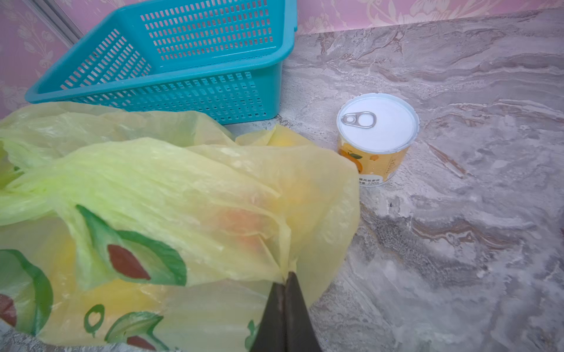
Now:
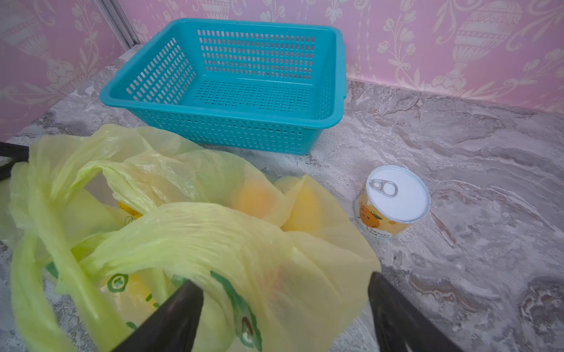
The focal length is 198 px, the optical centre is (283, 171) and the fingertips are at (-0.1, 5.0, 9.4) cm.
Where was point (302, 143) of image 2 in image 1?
[262, 99]
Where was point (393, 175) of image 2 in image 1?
[369, 104]
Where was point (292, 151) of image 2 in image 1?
[256, 115]
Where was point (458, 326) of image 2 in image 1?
[485, 270]
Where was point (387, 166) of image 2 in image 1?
[362, 99]
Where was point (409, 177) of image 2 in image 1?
[390, 102]
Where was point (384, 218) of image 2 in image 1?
[363, 154]
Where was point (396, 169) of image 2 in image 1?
[372, 97]
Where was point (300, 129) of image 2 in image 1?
[249, 75]
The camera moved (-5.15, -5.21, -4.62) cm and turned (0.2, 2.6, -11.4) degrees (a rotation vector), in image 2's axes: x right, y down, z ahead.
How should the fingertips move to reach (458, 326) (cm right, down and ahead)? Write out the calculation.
In image 1: (485, 270)
Lens distortion: small, but non-square pixels can throw off triangulation
Depth by eye ≈ 22.4 cm
Right of the camera ≈ 19.8 cm
Down from the camera ≈ 16.6 cm
Offset = (right, down, depth) - fingertips = (19.8, 16.6, 22.4) - (-0.1, 5.0, 9.4) = (19.9, 11.6, 13.0) cm
Between the fingers? no
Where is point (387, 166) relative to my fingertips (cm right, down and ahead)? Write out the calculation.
In image 1: (362, 99)
Lens distortion: small
With the camera's turn undone = (362, 99) rotated by (-0.2, -2.6, 11.4) degrees = (364, 117)
Parallax in y = 117 - 166 = -49 px
Pixels from centre = 117 - 171 = -54 px
Depth = (focal length × move down - pixels from centre × move ahead) / parallax = (198 × (-5.21) - (-54) × (-4.62)) / (-49) = (-1031.58 - 249.48) / (-49) = -1281.06 / (-49) = 26.1 cm
Right of the camera ≈ 13.7 cm
Down from the camera ≈ -0.5 cm
Offset = (right, down, depth) - fingertips = (13.7, -0.5, 26.1) - (-0.1, 5.0, 9.4) = (13.8, -5.5, 16.7) cm
Between the fingers? no
